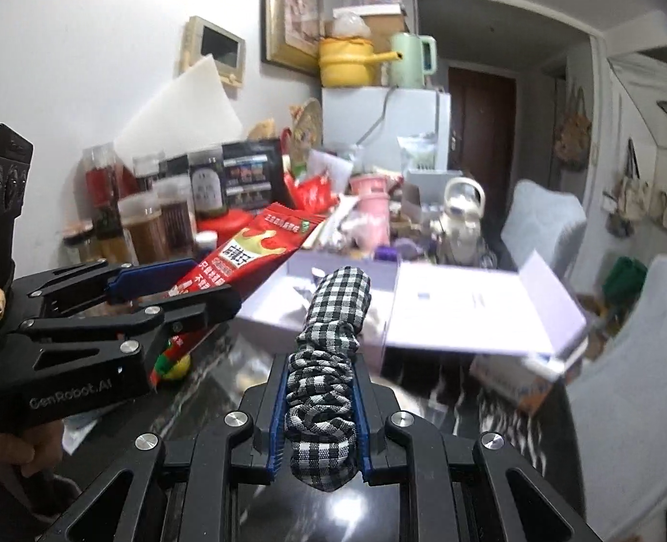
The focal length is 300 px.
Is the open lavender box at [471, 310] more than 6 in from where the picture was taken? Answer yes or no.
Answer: Yes.
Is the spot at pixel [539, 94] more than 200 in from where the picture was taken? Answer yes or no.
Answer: No.
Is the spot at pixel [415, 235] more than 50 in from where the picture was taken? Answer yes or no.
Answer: No.
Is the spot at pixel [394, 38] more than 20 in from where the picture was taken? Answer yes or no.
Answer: Yes.
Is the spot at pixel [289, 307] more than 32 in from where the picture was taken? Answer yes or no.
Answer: No.
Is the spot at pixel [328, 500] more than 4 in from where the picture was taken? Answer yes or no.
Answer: Yes.
